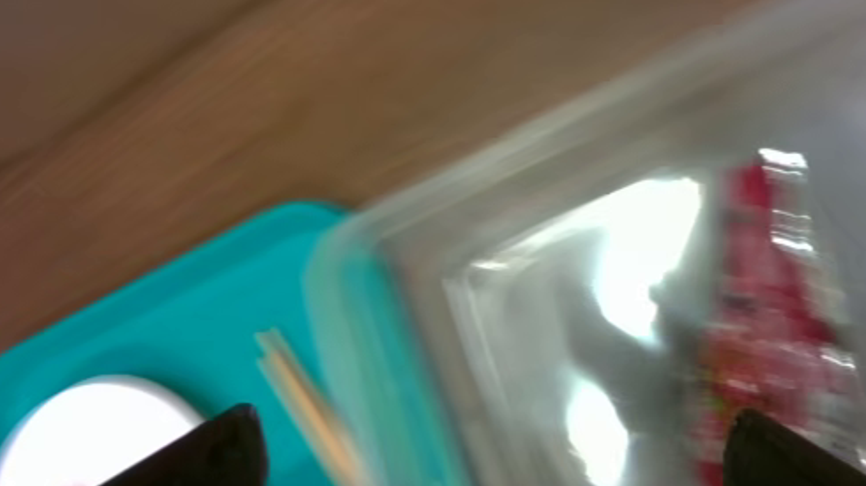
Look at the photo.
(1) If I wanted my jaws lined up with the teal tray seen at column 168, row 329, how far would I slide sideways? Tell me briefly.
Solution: Best guess: 0.188 meters left.
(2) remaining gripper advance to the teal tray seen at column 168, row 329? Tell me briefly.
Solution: 0.202 meters.
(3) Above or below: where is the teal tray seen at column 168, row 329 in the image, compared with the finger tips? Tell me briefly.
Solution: The teal tray seen at column 168, row 329 appears above the finger tips in the image.
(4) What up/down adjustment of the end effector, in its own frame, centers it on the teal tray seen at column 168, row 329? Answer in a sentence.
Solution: Shift 0.120 meters down.
